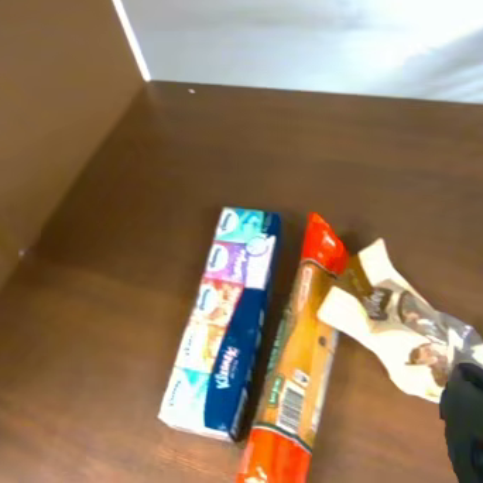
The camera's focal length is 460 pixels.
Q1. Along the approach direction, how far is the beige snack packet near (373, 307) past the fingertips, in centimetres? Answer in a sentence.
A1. The along-axis distance from the fingertips to the beige snack packet near (373, 307) works out to 32.5 cm.

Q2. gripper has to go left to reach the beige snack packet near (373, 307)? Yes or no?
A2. no

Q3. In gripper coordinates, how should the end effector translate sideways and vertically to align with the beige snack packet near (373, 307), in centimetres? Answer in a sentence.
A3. In the gripper's own frame, pointing the fingers straight at the beige snack packet near (373, 307) calls for a shift of 15.8 cm to the right and 21.2 cm down.

